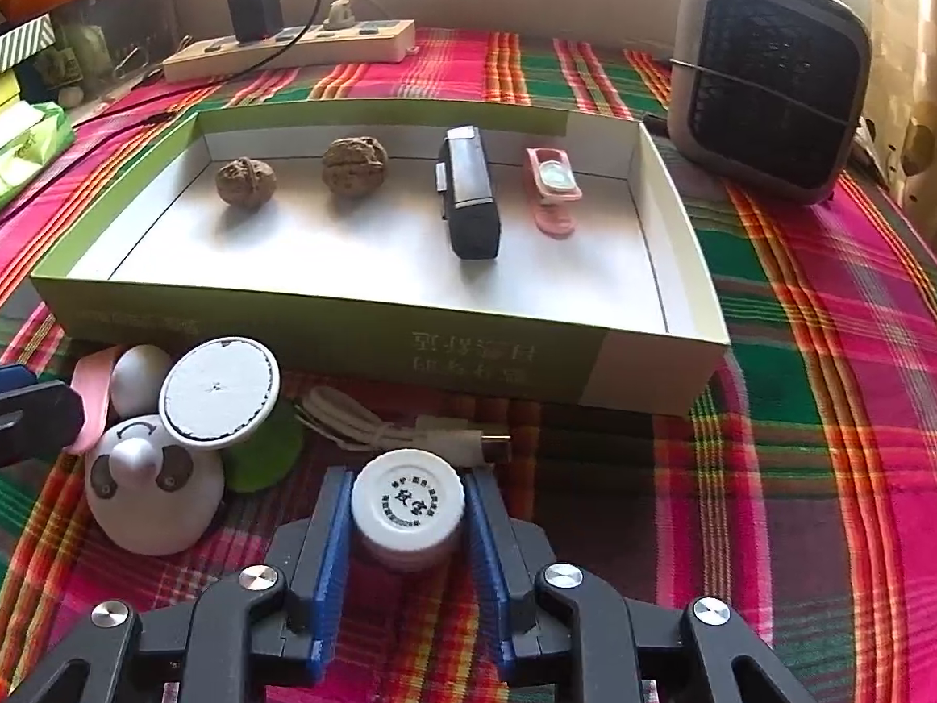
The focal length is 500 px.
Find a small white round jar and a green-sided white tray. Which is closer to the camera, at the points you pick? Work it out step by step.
Small white round jar: at (408, 503), depth ≈ 11.1 cm
Green-sided white tray: at (214, 322), depth ≈ 14.7 cm
Comparison: 11.1 < 14.7
Answer: small white round jar
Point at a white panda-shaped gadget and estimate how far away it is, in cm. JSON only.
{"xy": [154, 487], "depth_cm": 11.8}
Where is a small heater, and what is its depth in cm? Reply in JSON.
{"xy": [771, 76], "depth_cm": 17.5}
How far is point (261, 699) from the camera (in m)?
0.060
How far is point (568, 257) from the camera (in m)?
0.191
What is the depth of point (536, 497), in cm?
13.0
